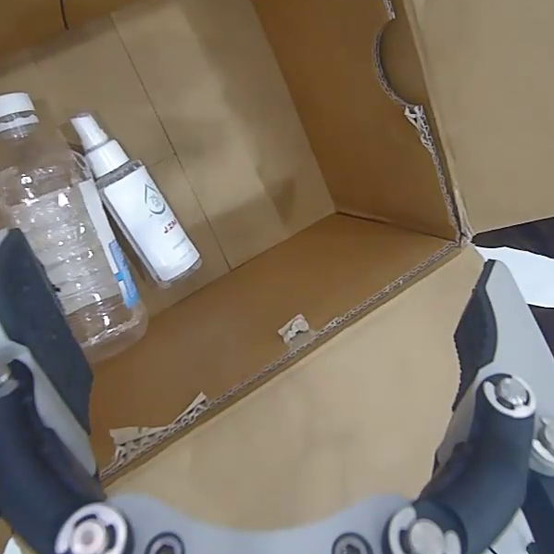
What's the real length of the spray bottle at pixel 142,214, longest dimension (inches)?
around 5 in
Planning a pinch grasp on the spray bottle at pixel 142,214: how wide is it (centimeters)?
around 4 cm
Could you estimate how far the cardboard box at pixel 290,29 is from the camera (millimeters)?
around 326 mm
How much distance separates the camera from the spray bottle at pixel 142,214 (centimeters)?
around 32 cm
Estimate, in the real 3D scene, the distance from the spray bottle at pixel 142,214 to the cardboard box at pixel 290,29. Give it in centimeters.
around 18 cm
